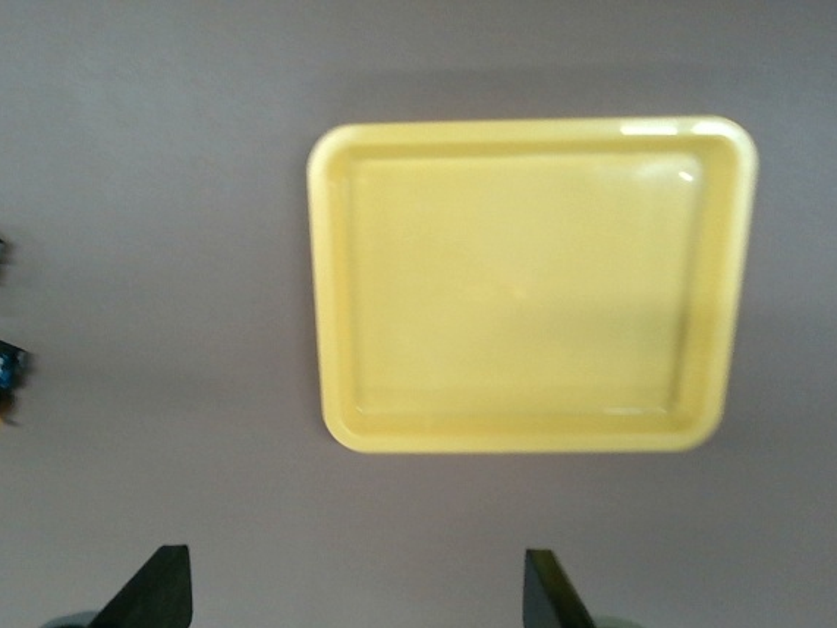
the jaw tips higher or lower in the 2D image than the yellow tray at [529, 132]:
lower
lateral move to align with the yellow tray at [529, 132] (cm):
right by 11
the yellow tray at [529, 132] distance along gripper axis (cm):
28
